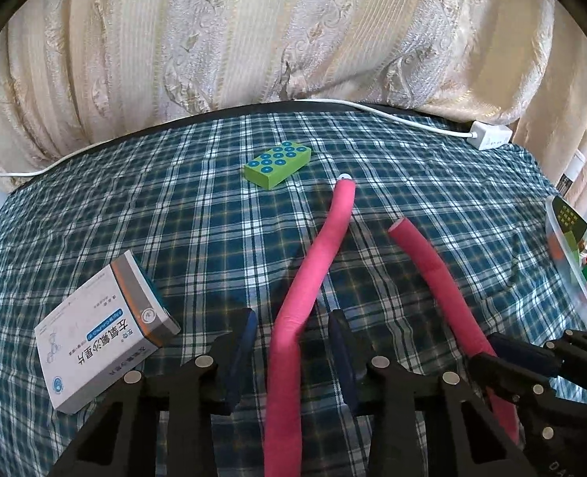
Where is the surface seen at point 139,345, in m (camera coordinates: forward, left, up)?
(0.096, 0.078, -0.053)

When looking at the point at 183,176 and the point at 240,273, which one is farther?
the point at 183,176

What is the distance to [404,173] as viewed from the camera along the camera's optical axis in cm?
22.5

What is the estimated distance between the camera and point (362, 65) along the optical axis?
10.84 inches

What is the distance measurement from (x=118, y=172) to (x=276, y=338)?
26.5 centimetres

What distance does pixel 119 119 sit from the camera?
0.28m

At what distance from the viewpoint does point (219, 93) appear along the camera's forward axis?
12.15 inches

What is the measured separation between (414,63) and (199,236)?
35.5 centimetres

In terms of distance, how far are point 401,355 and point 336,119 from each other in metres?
0.30

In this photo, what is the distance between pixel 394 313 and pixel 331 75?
12.99 inches

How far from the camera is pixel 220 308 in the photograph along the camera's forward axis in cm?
13.0

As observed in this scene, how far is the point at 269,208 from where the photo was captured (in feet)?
0.60

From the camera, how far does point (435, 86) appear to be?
0.907 feet

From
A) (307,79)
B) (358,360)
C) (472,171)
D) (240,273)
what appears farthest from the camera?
(307,79)

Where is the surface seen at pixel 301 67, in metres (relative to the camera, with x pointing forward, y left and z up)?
(0.289, -0.012, 0.249)

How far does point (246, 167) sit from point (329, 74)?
8.89 inches

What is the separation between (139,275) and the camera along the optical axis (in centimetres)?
11.9

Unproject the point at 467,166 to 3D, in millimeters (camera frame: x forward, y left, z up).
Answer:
(256, -233, 100)

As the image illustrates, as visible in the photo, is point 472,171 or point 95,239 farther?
point 472,171

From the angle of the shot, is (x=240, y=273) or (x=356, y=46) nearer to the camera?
(x=240, y=273)

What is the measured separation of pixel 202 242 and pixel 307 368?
0.11 m

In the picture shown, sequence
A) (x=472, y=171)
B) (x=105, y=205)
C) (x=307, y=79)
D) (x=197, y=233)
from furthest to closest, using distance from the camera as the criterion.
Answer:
(x=307, y=79) → (x=472, y=171) → (x=105, y=205) → (x=197, y=233)

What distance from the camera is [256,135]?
264 millimetres
